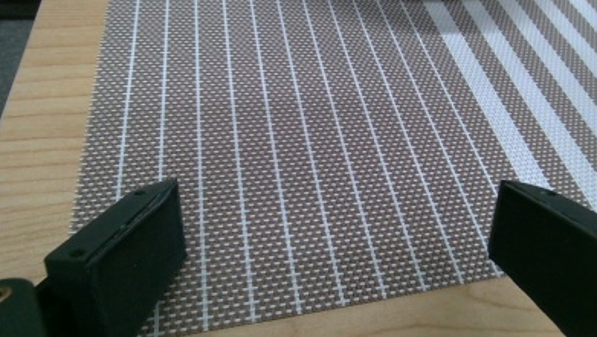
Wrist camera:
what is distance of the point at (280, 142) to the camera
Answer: 12.2 cm.
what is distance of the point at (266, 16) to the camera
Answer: 15.7 cm.
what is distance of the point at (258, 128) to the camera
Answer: 12.5 cm.
